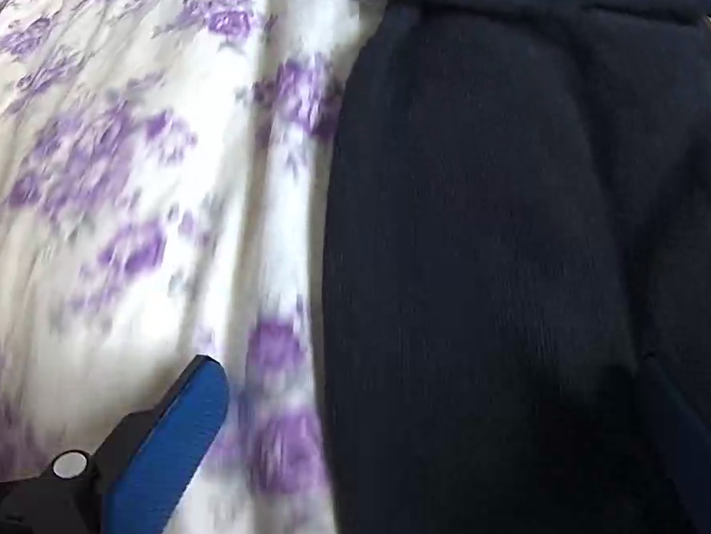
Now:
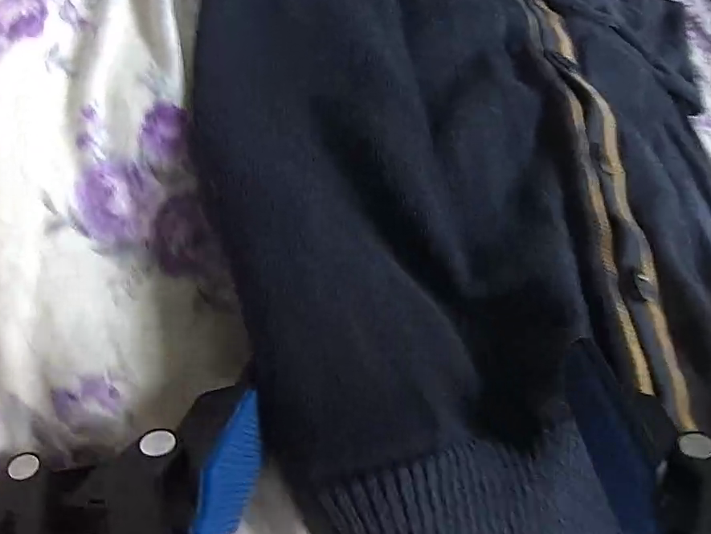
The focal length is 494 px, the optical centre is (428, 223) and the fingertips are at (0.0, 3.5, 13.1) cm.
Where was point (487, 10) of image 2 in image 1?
[691, 73]
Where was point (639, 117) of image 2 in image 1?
out of view
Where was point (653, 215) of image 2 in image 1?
out of view
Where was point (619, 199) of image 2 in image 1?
out of view
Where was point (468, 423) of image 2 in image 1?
out of view
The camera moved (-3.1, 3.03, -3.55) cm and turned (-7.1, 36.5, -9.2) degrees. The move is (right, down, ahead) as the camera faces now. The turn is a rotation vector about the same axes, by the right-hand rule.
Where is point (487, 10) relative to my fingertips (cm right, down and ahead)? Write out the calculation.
Same point in image 1: (691, 73)
Lens distortion: too large to triangulate
Estimated depth: about 21.1 cm
Right of the camera: about 2.7 cm
Down from the camera: about -9.8 cm
Offset = (right, down, depth) - fingertips = (2.7, -9.8, 21.1) - (0.0, 3.5, 13.1) = (2.7, -13.3, 8.0) cm
If I closed now, would that point be between the fingertips? no
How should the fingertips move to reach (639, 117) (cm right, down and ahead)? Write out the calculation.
Same point in image 1: out of view, so can't triangulate
Estimated depth: about 26.4 cm
Right of the camera: about 12.3 cm
Down from the camera: about -6.1 cm
Offset = (right, down, depth) - fingertips = (12.3, -6.1, 26.4) - (0.0, 3.5, 13.1) = (12.3, -9.6, 13.3) cm
If I closed now, would that point be between the fingertips? no
